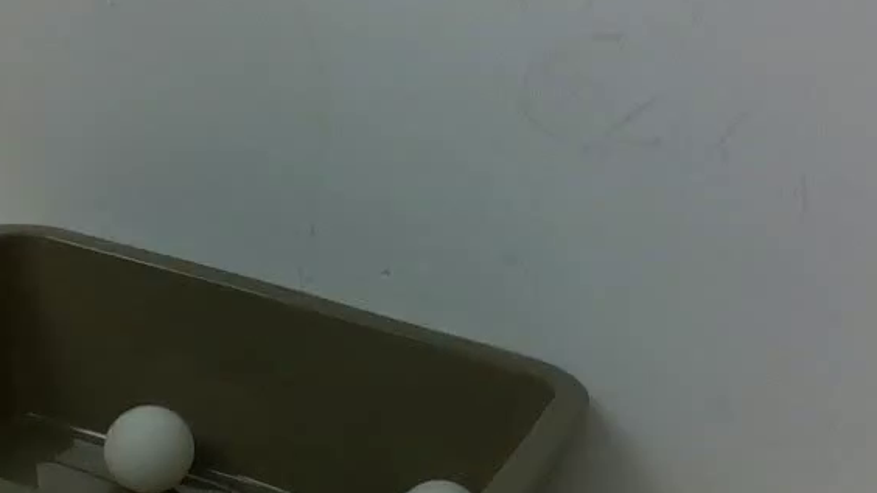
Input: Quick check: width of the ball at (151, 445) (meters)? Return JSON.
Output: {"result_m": 0.04}
